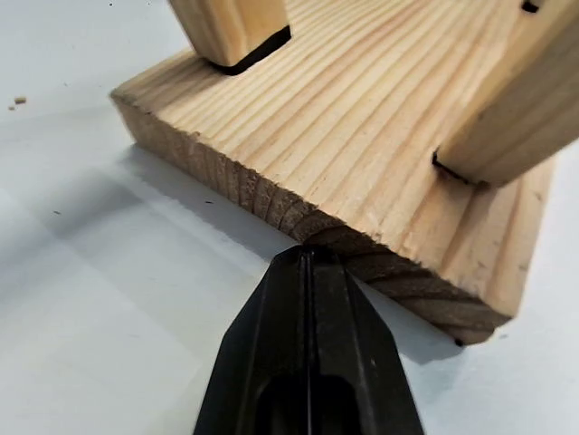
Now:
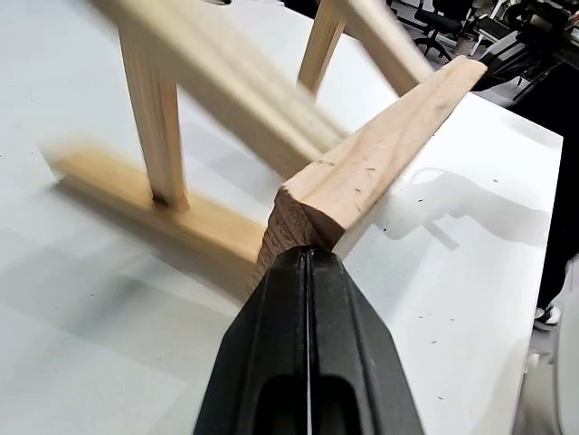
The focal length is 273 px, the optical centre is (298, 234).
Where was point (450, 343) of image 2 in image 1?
out of view
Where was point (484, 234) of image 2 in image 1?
out of view
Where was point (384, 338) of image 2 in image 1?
on the gripper
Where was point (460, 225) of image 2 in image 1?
out of view
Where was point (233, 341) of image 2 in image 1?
on the gripper
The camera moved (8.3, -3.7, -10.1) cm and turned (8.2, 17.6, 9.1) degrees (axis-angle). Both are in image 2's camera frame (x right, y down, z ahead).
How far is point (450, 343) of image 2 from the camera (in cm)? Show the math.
In image 1: out of view, so can't triangulate
Estimated depth ≈ 21.4 cm
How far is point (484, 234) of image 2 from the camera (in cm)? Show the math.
In image 1: out of view, so can't triangulate
Estimated depth ≈ 30.7 cm
